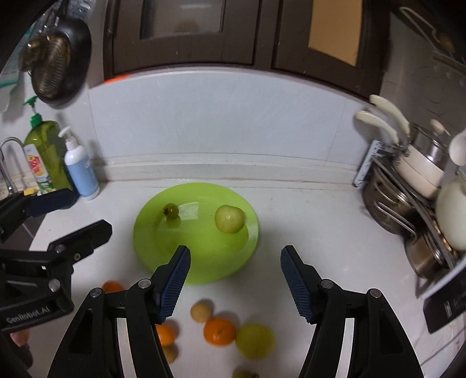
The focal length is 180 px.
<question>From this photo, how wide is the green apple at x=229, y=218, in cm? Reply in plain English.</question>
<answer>In reality, the green apple at x=229, y=218 is 5.1 cm wide.</answer>
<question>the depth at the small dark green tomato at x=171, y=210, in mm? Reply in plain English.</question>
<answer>The small dark green tomato at x=171, y=210 has a depth from the camera of 308 mm.</answer>
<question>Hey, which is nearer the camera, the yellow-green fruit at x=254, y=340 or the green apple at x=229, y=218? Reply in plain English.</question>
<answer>Between the yellow-green fruit at x=254, y=340 and the green apple at x=229, y=218, the one more in the foreground is the yellow-green fruit.</answer>
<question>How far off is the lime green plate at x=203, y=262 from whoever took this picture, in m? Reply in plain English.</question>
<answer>The depth of the lime green plate at x=203, y=262 is 0.265 m.</answer>
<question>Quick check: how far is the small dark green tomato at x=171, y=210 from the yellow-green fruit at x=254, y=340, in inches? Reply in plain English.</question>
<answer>The small dark green tomato at x=171, y=210 and the yellow-green fruit at x=254, y=340 sit about 9.7 in from each other.</answer>
